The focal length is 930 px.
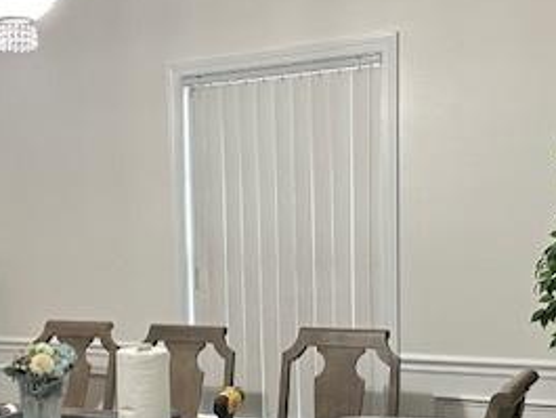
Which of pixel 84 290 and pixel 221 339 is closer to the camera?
pixel 221 339

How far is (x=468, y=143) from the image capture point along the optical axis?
3695 mm

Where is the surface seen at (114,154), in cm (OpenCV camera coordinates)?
(-77, -25, 436)

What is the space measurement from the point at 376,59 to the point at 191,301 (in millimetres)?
1326

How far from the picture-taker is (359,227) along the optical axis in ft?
12.7

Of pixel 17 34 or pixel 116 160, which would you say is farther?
pixel 116 160

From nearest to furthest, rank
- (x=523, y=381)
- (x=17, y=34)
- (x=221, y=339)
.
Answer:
1. (x=523, y=381)
2. (x=17, y=34)
3. (x=221, y=339)

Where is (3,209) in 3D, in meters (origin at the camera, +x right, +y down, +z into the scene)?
(-1.39, 0.00, 4.63)

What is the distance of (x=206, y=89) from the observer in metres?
4.19

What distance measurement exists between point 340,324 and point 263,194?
0.66 meters

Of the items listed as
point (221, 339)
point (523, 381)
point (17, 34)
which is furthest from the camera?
point (221, 339)

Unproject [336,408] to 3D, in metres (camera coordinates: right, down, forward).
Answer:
(0.21, 0.73, 3.38)

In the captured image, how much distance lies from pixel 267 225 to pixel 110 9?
128cm

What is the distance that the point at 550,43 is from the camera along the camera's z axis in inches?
142

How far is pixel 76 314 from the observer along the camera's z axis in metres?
4.44

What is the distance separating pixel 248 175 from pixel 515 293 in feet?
4.03

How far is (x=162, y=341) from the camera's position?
3.64m

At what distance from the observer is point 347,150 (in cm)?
391

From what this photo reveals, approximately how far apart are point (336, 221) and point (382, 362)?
27.0 inches

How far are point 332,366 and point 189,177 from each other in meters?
1.25

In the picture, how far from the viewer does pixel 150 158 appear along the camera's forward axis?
4.28 metres

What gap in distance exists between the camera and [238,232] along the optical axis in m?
4.11

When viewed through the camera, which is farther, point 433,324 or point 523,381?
point 433,324
